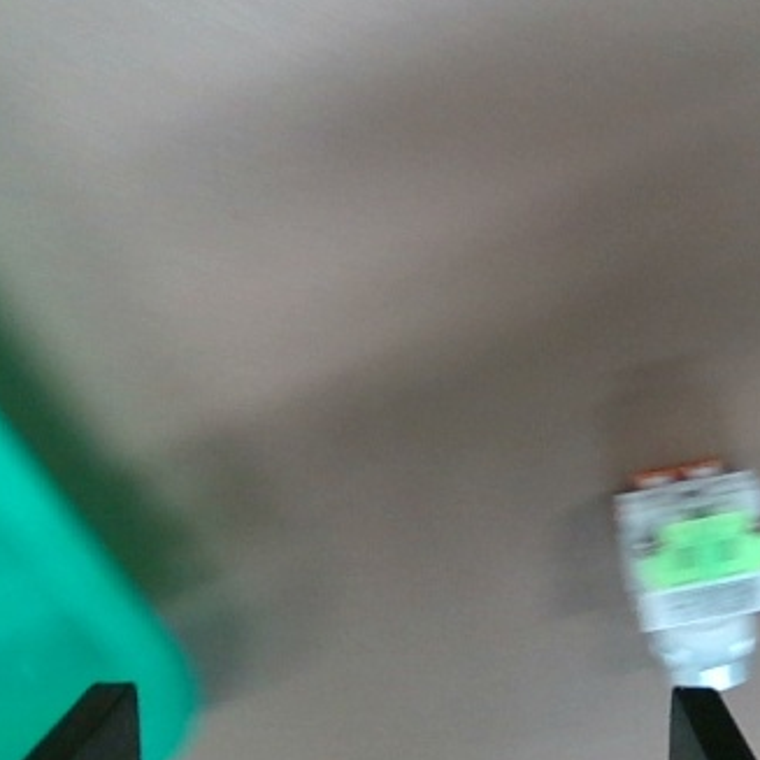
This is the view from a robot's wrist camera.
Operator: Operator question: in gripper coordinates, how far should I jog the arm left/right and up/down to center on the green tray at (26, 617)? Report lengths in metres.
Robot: left by 0.121 m and down by 0.022 m
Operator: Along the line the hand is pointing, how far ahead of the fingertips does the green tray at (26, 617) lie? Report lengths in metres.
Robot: ~0.101 m
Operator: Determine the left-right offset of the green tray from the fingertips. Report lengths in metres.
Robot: left by 0.121 m
